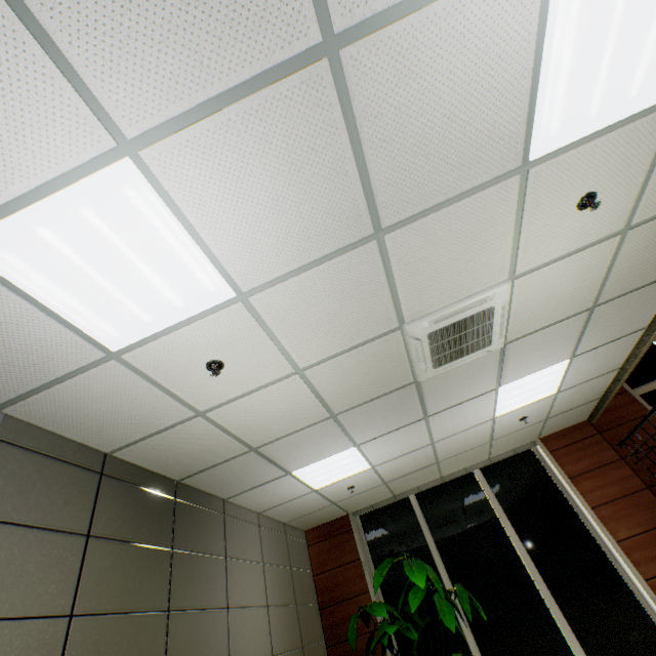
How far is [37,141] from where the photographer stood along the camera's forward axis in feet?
4.54

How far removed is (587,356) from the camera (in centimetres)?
430

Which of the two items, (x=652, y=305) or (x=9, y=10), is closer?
(x=9, y=10)

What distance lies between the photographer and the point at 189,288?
6.78 feet

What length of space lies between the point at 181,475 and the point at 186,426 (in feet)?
3.40

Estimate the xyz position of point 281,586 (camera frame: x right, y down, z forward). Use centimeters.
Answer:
(-71, 397, 503)

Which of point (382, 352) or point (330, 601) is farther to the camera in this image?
point (330, 601)

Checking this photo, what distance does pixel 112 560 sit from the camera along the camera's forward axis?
2.72 meters

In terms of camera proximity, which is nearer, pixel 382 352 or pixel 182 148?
pixel 182 148

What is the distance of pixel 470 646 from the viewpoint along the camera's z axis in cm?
511

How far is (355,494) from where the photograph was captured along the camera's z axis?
5953 millimetres

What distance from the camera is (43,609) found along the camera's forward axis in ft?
7.08

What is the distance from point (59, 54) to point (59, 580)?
3.14 metres

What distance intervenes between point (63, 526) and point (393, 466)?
430 centimetres

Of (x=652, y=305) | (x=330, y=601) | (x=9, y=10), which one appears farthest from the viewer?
(x=330, y=601)

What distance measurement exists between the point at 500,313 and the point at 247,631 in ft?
15.2

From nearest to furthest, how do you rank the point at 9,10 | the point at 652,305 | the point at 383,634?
the point at 9,10, the point at 652,305, the point at 383,634

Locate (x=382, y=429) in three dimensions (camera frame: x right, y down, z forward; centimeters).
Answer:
(72, 133, 428)

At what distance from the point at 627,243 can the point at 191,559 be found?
5267 mm

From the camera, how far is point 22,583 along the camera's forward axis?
2107 mm

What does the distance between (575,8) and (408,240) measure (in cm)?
130

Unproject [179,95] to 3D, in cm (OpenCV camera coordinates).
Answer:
(-63, -99, 140)

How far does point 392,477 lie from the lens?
5750 millimetres
